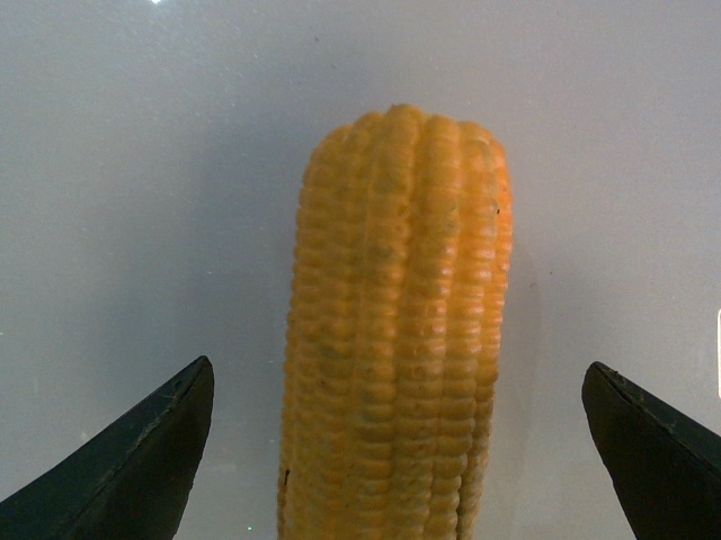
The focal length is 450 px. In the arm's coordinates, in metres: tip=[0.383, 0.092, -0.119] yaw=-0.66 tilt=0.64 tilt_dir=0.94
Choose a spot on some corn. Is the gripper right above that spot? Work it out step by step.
Corn: pixel (394, 259)
Spot straight below the gripper: (395, 375)
Offset right in the image: about -0.002 m
Offset up in the image: about 0.024 m
Image right, in the arm's axes = (cos(yaw), sin(yaw)) = (cos(-0.66), sin(-0.66)) = (0.790, -0.613)
Image up, in the arm's axes = (-sin(yaw), cos(yaw)) = (0.613, 0.790)
Move = offset right * image right + offset up * image up = -0.002 * (0.790, -0.613) + 0.024 * (0.613, 0.790) = (0.013, 0.020) m
New position = tip + move = (0.383, 0.092) + (0.013, 0.020) = (0.396, 0.112) m
Length of the move = sqrt(0.013^2 + 0.020^2) = 0.024 m
Lined up (within 0.02 m)? 0.024 >= 0.02, so no
